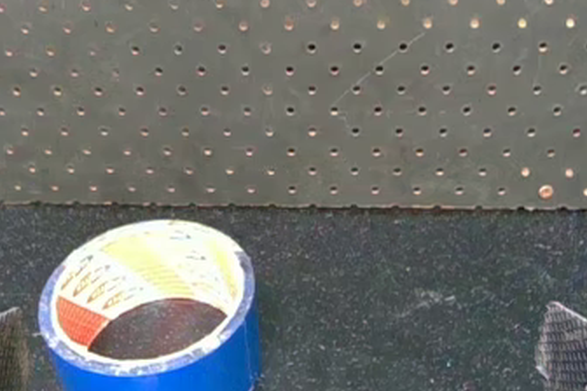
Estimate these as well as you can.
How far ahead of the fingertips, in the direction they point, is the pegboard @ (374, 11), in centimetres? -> ~24.1 cm
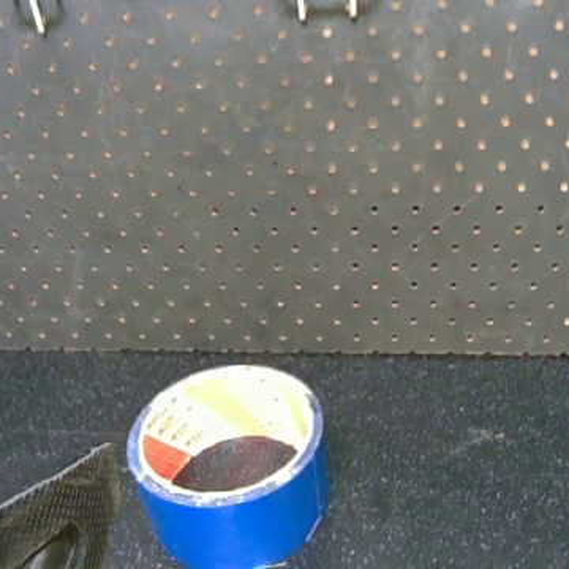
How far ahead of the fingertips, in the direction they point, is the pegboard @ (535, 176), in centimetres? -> ~23.9 cm
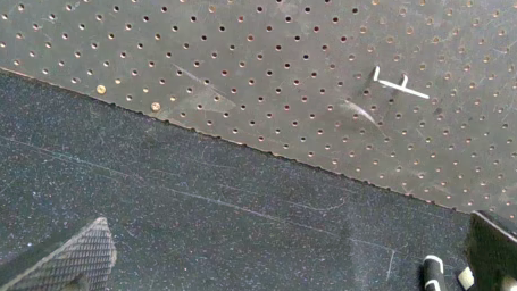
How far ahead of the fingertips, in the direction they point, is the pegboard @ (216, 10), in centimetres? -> ~24.4 cm
